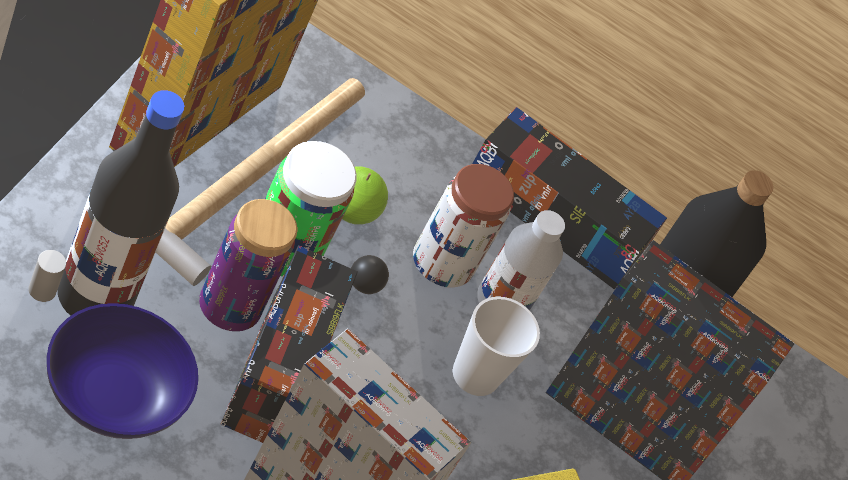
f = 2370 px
Range to the bottle at (525, 261)? Roughly is fine. Say it as you would aloud. Answer: two hundred thirty-six centimetres
Range to the ball at (370, 274)? Roughly is fine. Say it as you would aloud. Answer: two hundred thirty-seven centimetres
Range to the bowl at (121, 371)? Roughly is fine. Say it as you would aloud. Answer: two hundred twenty-five centimetres
Range to the jar at (463, 225)? Roughly is fine. Say it as you would aloud. Answer: two hundred thirty-five centimetres
Range to the surface at (86, 342)? Roughly is fine. Say it as you would aloud. Answer: two hundred twenty-four centimetres
Range to the surface at (126, 265)? Roughly is fine. Say it as you would aloud. Answer: two hundred nineteen centimetres
